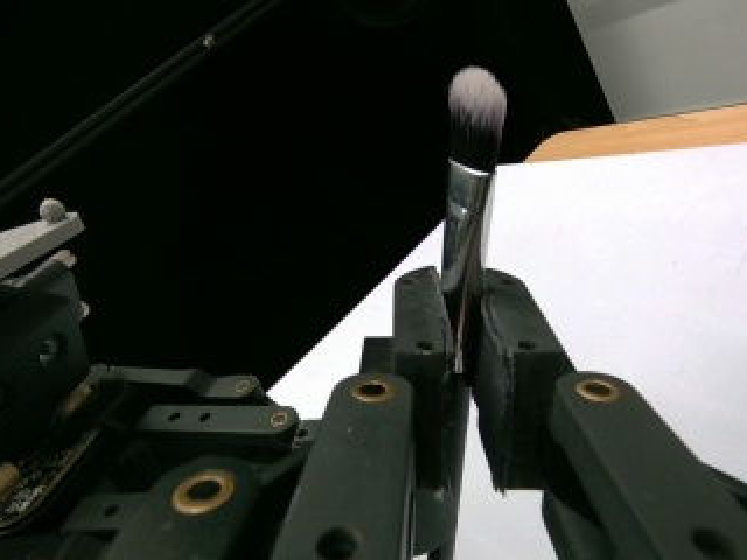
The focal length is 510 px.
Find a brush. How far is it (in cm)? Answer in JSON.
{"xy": [477, 96], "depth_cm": 7.9}
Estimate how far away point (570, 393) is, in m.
0.070
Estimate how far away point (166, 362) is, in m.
1.145
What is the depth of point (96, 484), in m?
0.135
